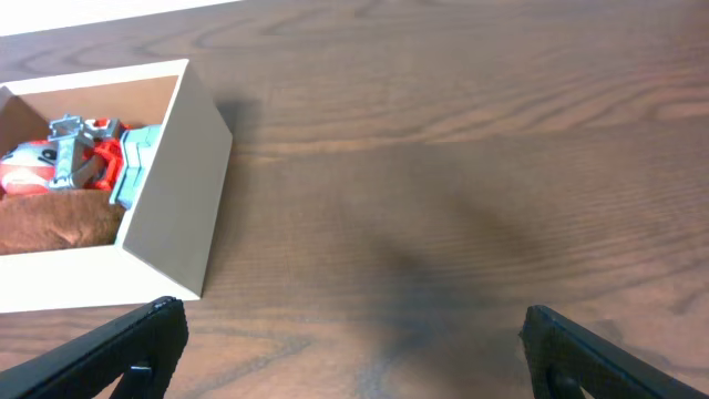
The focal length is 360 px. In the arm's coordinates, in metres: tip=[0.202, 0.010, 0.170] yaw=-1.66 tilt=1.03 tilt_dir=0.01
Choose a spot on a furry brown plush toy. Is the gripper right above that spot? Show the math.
Furry brown plush toy: pixel (60, 220)
Spot straight below the gripper: (392, 398)
Gap right in the image: about -0.236 m
Gap up in the image: about 0.108 m
Image right, in the arm's axes = (cos(yaw), sin(yaw)) = (cos(-1.66), sin(-1.66)) = (-0.089, -0.996)
Image up, in the arm's axes = (-sin(yaw), cos(yaw)) = (0.996, -0.089)
Move = gap right * image right + gap up * image up = -0.236 * (-0.089, -0.996) + 0.108 * (0.996, -0.089) = (0.129, 0.225) m
New position = tip + move = (0.202, 0.010) + (0.129, 0.225) = (0.331, 0.235) m
Distance to move = sqrt(0.129^2 + 0.225^2) = 0.259 m
Lined up (within 0.02 m)? 0.259 >= 0.02, so no
